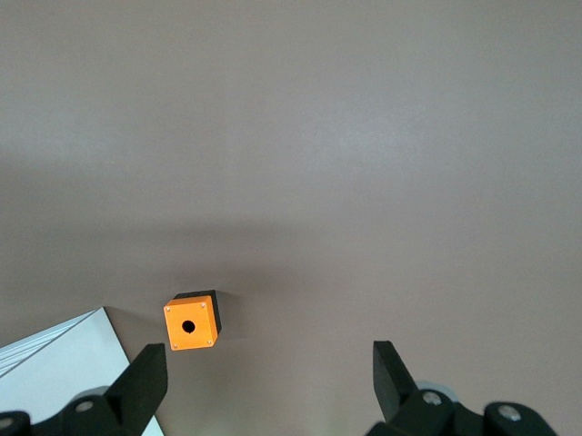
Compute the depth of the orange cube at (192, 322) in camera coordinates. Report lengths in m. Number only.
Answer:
0.572
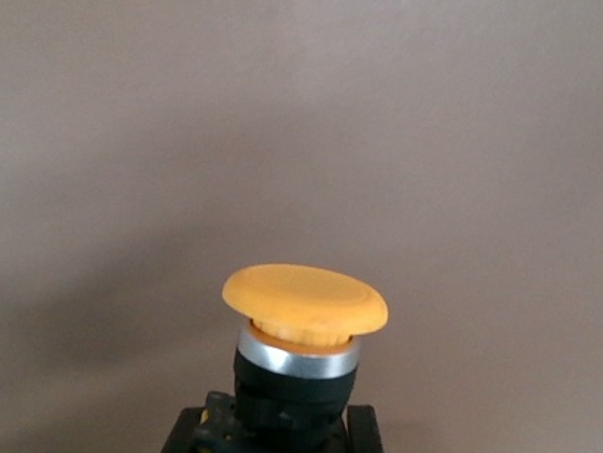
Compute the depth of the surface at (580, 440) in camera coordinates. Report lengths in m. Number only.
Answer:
0.462
